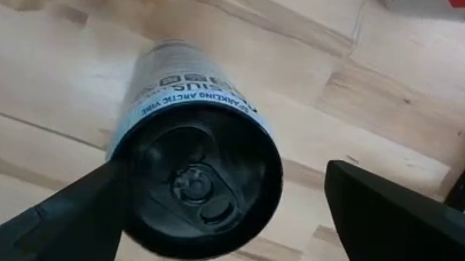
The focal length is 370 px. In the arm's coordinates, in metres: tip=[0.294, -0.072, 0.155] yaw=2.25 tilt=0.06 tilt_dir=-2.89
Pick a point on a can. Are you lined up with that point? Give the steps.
Can: pixel (194, 142)
Spot straight below the gripper: (233, 168)
Gap right in the picture ≈ -0.012 m
Gap up in the picture ≈ 0.009 m
Picture right, in the arm's axes = (cos(yaw), sin(yaw)) = (cos(2.25), sin(2.25)) = (-0.628, 0.778)
Picture up, in the arm's axes = (-sin(yaw), cos(yaw)) = (-0.778, -0.628)
Move = gap right × picture right + gap up × picture up = -0.012 × (-0.628, 0.778) + 0.009 × (-0.778, -0.628) = (0.001, -0.015) m
New position = tip + move = (0.294, -0.072) + (0.001, -0.015) = (0.295, -0.087) m
Length of the move = √(0.001² + (-0.015)²) = 0.015 m
Lined up (within 0.02 m)? 0.015 < 0.02, so yes
